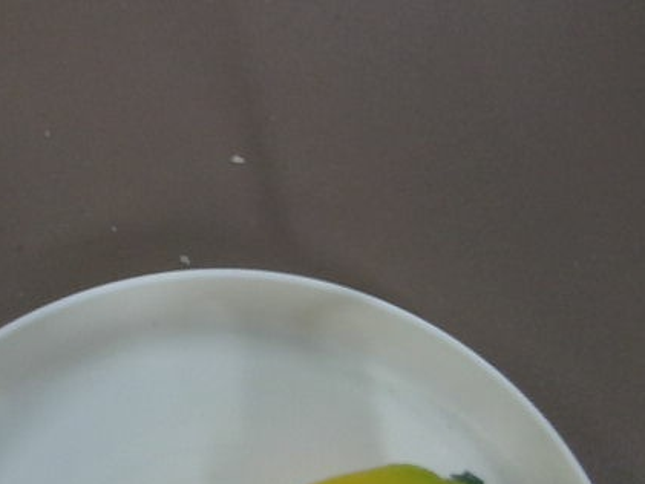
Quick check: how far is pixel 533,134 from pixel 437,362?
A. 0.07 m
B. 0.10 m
A. 0.07 m
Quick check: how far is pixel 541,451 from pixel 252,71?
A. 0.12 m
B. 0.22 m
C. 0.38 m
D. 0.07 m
A. 0.12 m
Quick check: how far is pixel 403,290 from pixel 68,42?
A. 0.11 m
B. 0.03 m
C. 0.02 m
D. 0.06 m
A. 0.11 m
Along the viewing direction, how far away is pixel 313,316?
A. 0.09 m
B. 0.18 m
B. 0.18 m
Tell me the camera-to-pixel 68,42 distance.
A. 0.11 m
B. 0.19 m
B. 0.19 m
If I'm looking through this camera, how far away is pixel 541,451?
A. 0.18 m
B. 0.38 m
A. 0.18 m
